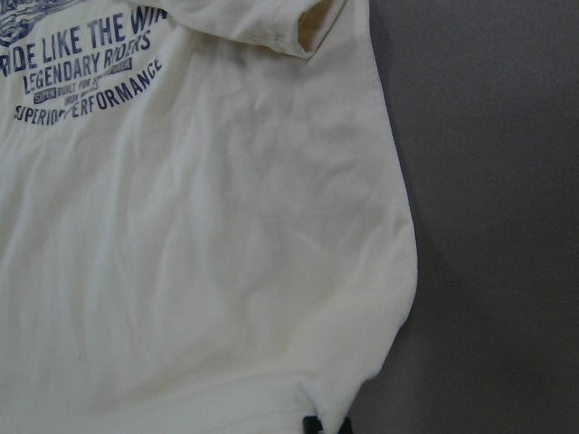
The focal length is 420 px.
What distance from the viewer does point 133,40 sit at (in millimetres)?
250

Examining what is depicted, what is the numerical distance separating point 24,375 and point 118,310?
94 mm

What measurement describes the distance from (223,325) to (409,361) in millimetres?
98

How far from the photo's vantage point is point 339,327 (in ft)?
0.660

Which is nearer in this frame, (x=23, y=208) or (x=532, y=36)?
(x=532, y=36)

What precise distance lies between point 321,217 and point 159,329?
4.54 inches

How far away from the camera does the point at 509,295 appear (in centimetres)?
18.7

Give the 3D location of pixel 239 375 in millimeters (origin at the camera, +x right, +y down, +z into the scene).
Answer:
(-28, 86, 225)

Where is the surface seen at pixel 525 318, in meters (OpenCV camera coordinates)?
(0.104, 0.046, 0.185)

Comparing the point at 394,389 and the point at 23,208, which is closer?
the point at 394,389

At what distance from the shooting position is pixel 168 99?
9.49 inches

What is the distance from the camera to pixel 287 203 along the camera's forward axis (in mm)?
218

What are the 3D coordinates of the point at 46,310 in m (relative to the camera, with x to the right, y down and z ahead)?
(-0.159, 0.062, 0.272)

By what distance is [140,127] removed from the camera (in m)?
0.247

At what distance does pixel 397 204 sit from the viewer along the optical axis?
0.201m

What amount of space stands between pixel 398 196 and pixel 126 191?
0.519ft

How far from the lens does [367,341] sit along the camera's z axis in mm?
192

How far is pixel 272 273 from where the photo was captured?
0.221m

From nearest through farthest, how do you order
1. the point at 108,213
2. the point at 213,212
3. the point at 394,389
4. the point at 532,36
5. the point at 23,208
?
1. the point at 532,36
2. the point at 394,389
3. the point at 213,212
4. the point at 108,213
5. the point at 23,208

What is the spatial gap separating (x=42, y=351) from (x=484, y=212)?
27.9 centimetres

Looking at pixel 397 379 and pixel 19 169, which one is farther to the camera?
pixel 19 169

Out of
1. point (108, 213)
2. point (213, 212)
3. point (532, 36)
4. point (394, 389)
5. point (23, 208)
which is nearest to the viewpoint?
point (532, 36)

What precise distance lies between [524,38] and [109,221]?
0.782 ft
